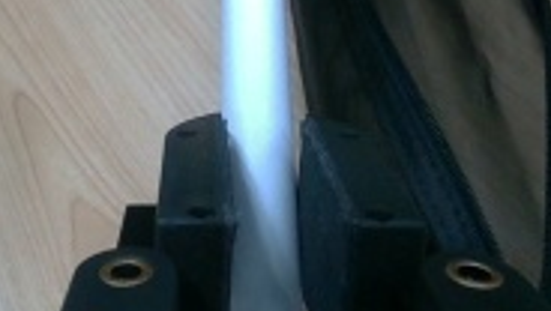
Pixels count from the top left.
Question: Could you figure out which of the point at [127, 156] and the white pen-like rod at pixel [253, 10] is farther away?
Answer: point at [127, 156]

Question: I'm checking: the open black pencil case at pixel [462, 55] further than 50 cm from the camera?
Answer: no

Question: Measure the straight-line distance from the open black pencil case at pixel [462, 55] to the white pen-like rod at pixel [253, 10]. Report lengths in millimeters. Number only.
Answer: 164

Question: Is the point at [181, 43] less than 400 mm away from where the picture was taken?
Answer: yes

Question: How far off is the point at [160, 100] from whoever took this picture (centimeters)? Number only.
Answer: 26.5

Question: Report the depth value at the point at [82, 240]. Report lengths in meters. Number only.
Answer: 0.224

